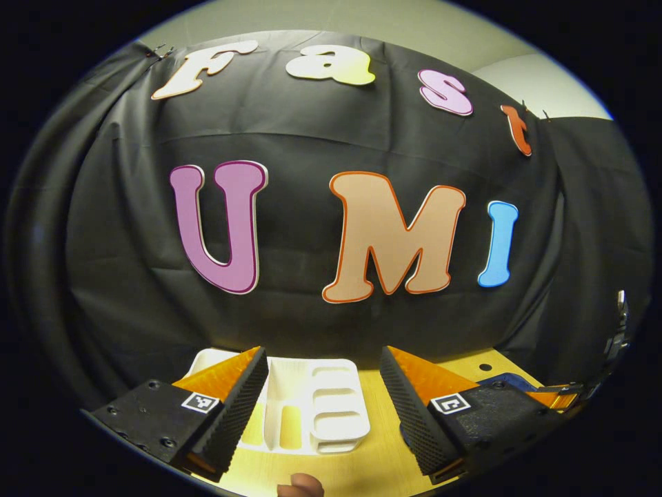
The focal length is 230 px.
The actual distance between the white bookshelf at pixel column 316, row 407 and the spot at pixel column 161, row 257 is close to 20.5in.
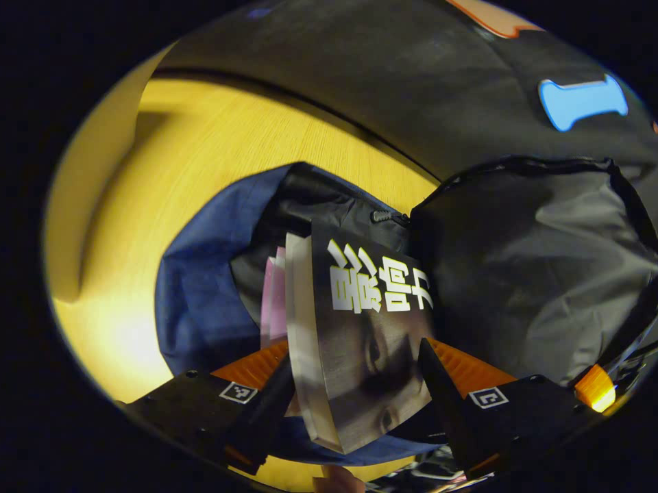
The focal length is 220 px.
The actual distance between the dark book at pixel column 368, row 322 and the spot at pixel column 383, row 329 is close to 0.6in.
